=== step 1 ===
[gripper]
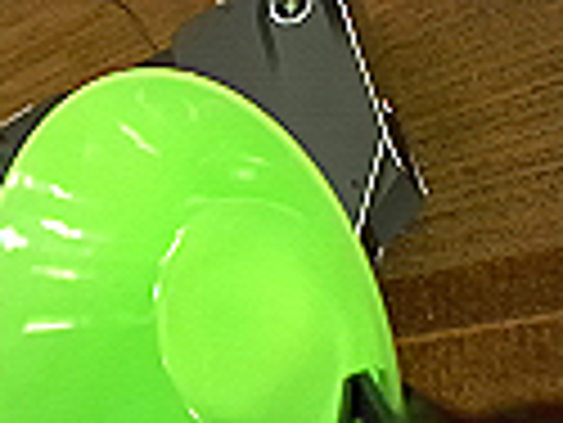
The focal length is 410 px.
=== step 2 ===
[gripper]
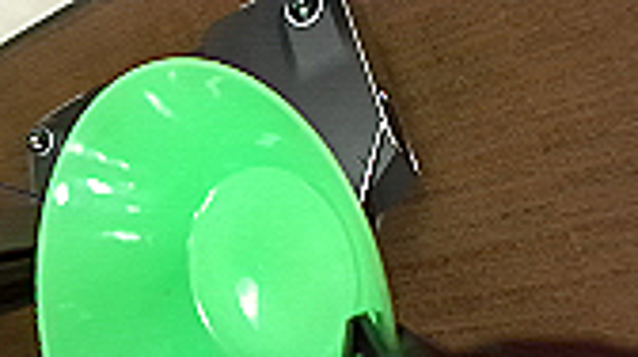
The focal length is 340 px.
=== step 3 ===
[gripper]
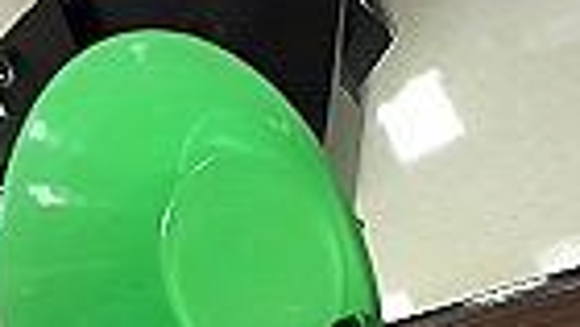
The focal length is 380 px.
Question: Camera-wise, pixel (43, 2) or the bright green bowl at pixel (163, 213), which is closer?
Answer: The bright green bowl at pixel (163, 213)

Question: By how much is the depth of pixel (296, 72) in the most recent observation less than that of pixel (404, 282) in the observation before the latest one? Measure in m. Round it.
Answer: 0.24 m

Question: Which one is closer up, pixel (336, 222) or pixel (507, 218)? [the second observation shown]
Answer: Pixel (336, 222)

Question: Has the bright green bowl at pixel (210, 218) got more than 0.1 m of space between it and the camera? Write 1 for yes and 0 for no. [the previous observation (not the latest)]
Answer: 1

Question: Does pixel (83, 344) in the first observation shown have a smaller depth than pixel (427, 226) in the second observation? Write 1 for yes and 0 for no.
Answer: 1

